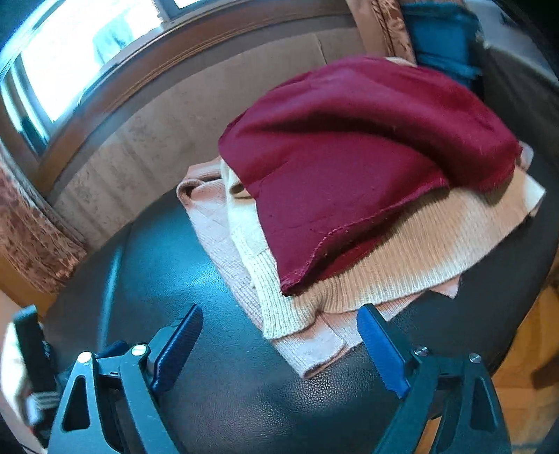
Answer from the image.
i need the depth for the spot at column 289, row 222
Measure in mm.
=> 185 millimetres
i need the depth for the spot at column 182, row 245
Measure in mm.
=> 296 millimetres
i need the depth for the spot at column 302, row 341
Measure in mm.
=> 151 millimetres
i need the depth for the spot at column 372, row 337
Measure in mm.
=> 88 millimetres
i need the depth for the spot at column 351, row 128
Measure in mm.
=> 189 millimetres
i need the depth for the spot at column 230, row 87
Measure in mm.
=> 541 millimetres
